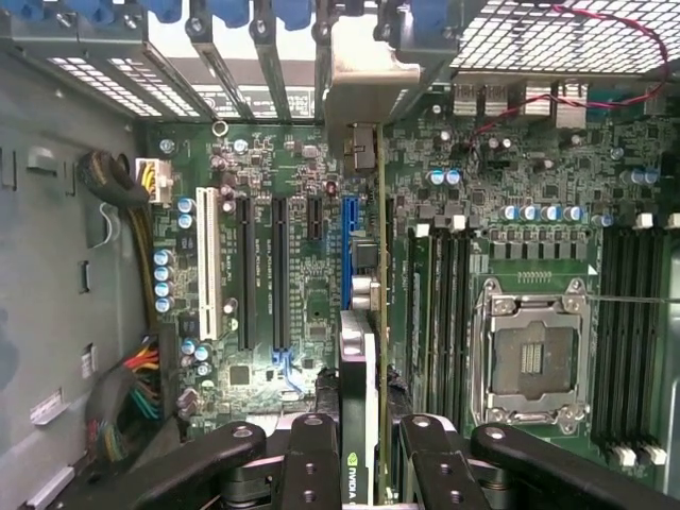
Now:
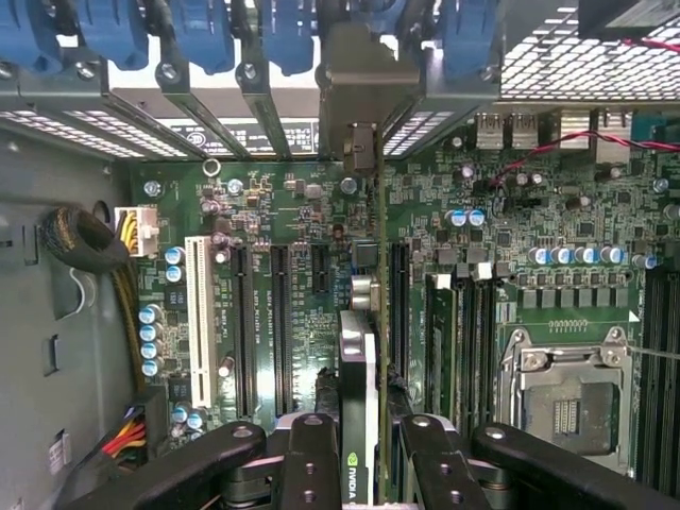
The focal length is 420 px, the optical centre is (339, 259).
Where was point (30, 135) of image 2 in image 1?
[72, 84]
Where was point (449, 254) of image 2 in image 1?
[429, 210]
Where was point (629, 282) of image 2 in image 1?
[589, 239]
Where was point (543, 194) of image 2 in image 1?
[513, 159]
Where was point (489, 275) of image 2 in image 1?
[463, 226]
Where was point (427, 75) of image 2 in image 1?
[401, 34]
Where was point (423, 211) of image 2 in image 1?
[406, 172]
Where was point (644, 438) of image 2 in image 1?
[599, 378]
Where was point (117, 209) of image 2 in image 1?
[138, 160]
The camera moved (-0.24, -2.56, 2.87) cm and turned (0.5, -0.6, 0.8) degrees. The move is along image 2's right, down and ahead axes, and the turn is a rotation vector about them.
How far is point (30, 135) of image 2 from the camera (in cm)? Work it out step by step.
In image 1: (72, 84)
Lens distortion: small
Without the rotation = (72, 84) rotated by (-0.5, 0.6, -0.8) degrees = (77, 93)
Shift in x = 77 - 30 = 47 px
Pixels from centre = 77 - 339 = -262 px
Depth = (focal length × move right - pixels from centre × move ahead) / shift = (420 × (-0.24) - (-262) × 2.87) / 47 = (-100.8 - (-751.94)) / 47 = 651.14 / 47 = 13.9 cm
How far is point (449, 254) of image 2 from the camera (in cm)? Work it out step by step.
In image 1: (429, 210)
Lens distortion: small
Without the rotation = (429, 210) rotated by (-0.5, 0.6, -0.8) degrees = (433, 212)
Shift in y = 212 - 254 = -42 px
Pixels from centre = 212 - 259 = -47 px
Depth = (focal length × move down - pixels from centre × move ahead) / shift = (420 × (-2.56) - (-47) × 2.87) / (-42) = (-1075.2 - (-134.89)) / (-42) = -940.31 / (-42) = 22.4 cm
